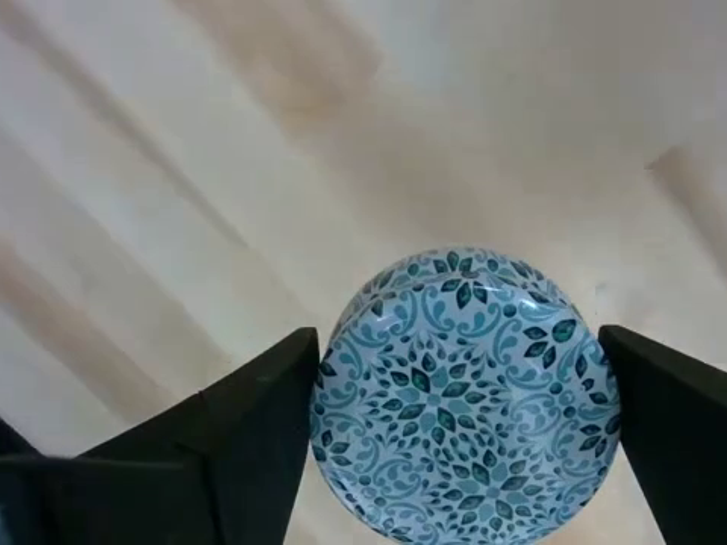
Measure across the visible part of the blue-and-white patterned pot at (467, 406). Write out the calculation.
Real size: about 5.6 cm
Edges: (312, 396), (617, 396)
Size in pixels = 617 - 312 = 305 px
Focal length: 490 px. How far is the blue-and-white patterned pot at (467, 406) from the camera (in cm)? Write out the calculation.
Depth = focal length * real size / size in pixels = 490 * 5.6 / 305 = 9.0 cm
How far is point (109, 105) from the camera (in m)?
0.180
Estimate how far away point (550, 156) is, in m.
0.159
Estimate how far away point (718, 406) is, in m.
0.069
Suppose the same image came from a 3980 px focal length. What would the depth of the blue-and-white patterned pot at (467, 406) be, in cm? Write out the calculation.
Depth = focal length * real size / size in pixels = 3980 * 5.6 / 305 = 73.1 cm
